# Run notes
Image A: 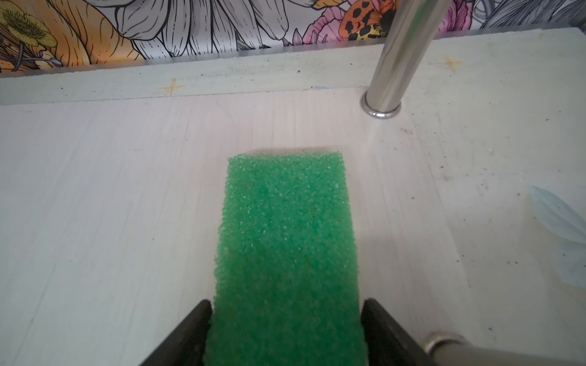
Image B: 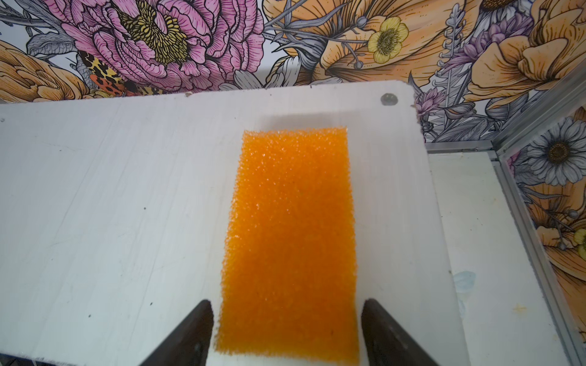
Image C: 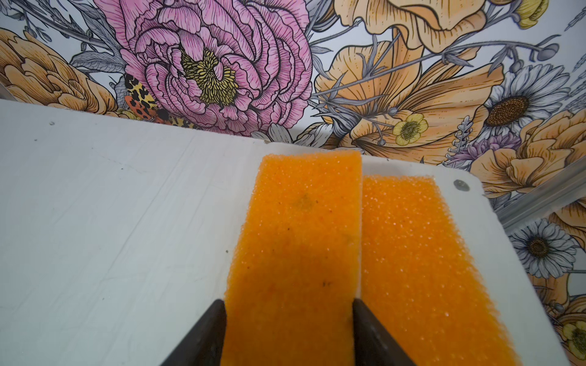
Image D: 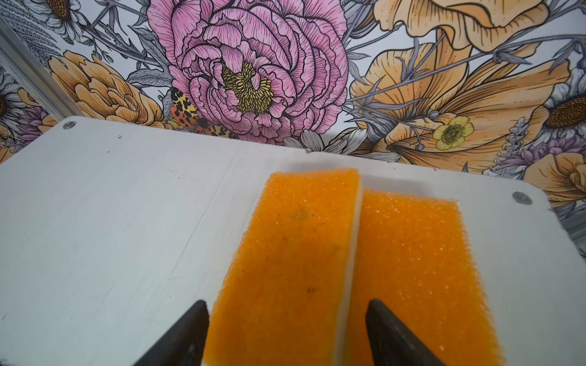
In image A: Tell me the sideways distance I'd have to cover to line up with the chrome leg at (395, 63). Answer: 7.0 centimetres right, approximately.
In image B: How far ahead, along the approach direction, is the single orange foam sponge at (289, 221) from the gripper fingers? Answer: Roughly 2.9 centimetres ahead of the tips.
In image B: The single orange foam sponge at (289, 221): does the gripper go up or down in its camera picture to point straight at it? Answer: Up, as the camera sees it.
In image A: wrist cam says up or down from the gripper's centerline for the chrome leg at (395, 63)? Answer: Head up to aim at the chrome leg at (395, 63).
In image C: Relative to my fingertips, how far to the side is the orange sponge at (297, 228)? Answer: Around 0.7 centimetres right.
